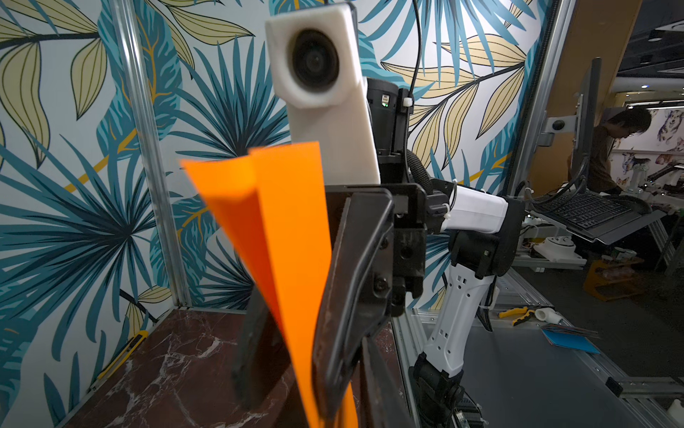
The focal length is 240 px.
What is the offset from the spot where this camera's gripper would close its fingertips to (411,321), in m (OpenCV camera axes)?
(0.230, 0.284, 0.690)

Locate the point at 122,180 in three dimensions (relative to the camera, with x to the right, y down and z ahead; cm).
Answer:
(-57.2, -7.9, 62.2)

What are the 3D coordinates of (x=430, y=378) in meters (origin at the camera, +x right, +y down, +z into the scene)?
(0.177, 0.307, 0.474)

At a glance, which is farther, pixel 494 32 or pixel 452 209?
pixel 494 32

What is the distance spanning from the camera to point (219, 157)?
692 millimetres

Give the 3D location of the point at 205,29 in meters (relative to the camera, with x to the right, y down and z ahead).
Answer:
(-0.338, -0.426, 0.591)

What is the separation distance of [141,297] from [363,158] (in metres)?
0.863

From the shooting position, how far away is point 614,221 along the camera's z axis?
60.6 cm

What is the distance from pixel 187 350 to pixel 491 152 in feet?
3.217

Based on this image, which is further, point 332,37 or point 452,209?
point 452,209

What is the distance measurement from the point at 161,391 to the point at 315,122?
2.381ft

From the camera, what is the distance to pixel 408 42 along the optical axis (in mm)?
583

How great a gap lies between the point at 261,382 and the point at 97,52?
0.807 metres

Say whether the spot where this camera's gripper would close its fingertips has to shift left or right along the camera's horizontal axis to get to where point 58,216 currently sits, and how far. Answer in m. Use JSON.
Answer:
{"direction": "left", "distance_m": 0.582}

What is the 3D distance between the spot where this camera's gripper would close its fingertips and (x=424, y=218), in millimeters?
76

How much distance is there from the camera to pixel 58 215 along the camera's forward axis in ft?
1.605

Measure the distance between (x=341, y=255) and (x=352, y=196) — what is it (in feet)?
0.112

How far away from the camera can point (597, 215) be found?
61.6cm

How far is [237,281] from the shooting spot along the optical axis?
0.821 metres

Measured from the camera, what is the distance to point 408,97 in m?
0.208

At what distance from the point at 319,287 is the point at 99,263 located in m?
0.771

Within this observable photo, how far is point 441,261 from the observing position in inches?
30.67

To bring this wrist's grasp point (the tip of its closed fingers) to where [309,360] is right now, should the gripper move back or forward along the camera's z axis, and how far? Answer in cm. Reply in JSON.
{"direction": "back", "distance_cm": 3.1}

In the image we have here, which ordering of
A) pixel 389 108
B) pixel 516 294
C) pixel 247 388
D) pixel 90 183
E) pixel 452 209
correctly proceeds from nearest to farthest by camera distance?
pixel 247 388 → pixel 389 108 → pixel 452 209 → pixel 90 183 → pixel 516 294

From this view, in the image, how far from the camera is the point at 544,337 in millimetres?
737

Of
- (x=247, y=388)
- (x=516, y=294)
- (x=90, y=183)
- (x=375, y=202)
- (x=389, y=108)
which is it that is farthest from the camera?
(x=516, y=294)

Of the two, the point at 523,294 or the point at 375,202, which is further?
the point at 523,294
